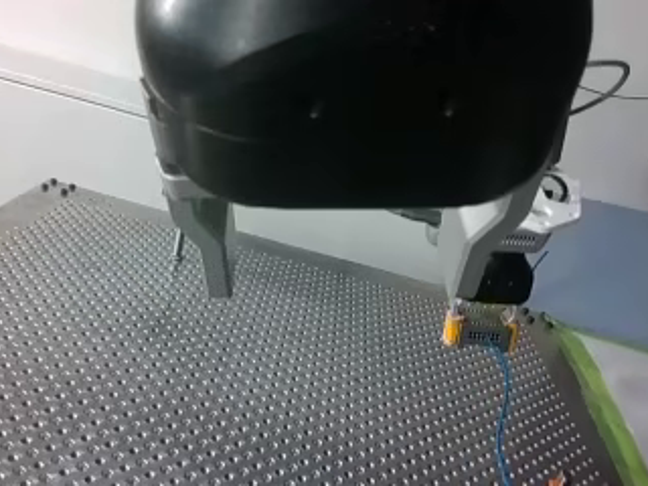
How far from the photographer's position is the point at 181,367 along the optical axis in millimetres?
610

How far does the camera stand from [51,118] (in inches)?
54.91

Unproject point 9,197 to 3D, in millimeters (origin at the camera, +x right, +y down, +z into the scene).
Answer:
(-770, -112, 1478)

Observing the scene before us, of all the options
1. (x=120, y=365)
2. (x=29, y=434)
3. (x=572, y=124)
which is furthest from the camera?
(x=572, y=124)

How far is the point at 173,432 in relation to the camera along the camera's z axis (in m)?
0.522

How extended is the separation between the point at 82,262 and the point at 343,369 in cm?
34.6

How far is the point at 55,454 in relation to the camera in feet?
1.523

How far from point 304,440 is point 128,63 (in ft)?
3.974

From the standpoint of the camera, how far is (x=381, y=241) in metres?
1.396

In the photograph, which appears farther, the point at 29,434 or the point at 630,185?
the point at 630,185

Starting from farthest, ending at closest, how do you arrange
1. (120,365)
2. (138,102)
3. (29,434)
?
(138,102) > (120,365) > (29,434)

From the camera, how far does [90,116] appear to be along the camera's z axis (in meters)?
1.385

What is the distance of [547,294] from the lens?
110.4 cm

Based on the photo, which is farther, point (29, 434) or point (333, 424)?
point (333, 424)

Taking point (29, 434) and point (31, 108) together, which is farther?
point (31, 108)

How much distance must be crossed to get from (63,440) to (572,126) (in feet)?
4.464

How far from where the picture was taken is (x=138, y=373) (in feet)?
1.911

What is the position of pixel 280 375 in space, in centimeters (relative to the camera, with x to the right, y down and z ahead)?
(-4.6, 14.0, 64.3)

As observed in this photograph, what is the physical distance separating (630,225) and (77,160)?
1.226 metres

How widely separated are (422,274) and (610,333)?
17.82 inches

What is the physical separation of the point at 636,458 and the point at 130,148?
1156 millimetres

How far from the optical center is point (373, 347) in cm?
75.5

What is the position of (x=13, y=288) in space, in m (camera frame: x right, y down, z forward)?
(-0.339, 0.050, 0.655)
